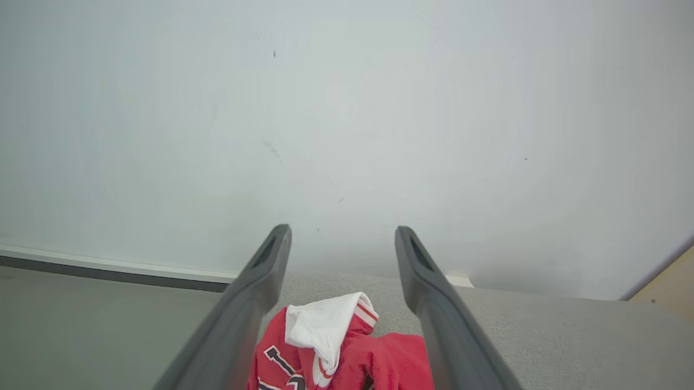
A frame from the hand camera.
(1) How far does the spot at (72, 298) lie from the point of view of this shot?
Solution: 59.6 centimeters.
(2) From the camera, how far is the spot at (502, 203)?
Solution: 59.1 centimeters.
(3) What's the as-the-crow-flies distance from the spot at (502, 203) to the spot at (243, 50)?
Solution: 60.0 centimeters.
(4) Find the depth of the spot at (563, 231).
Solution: 64.5 centimeters.
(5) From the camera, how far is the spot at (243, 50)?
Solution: 40.7 centimeters.
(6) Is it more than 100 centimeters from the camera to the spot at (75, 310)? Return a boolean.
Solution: False
